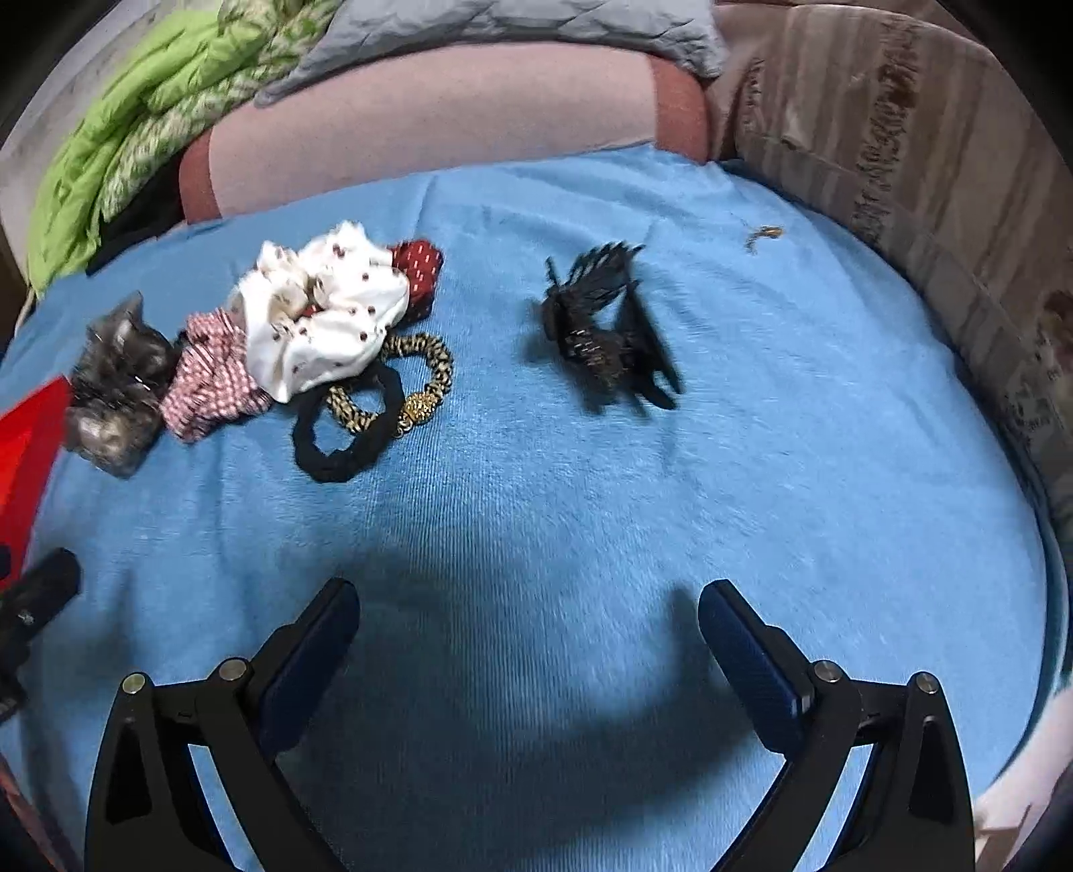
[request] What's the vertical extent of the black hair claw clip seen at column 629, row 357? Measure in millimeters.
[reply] 31
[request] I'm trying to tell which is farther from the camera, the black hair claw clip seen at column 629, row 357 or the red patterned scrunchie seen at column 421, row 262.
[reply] red patterned scrunchie
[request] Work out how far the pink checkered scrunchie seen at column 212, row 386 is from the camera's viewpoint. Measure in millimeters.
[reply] 152
